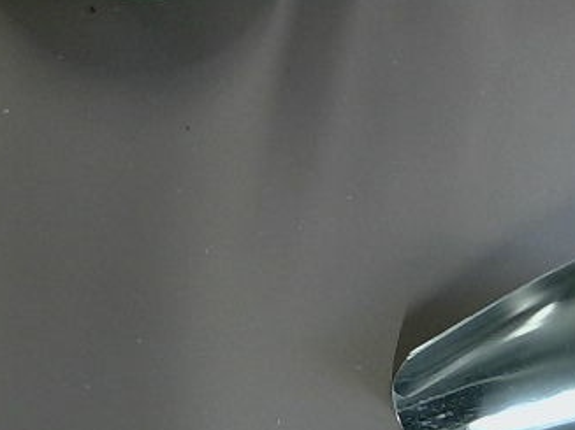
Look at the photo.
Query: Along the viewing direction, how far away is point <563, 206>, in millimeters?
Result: Maybe 368 mm.
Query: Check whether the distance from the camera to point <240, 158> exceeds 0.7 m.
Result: no
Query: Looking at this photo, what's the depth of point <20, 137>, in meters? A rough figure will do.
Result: It's about 0.37 m away.
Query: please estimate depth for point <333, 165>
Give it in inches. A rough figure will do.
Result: I'd estimate 14 in.
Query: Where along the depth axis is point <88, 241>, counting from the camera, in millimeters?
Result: The depth is 366 mm.
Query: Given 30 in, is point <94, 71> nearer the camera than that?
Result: yes
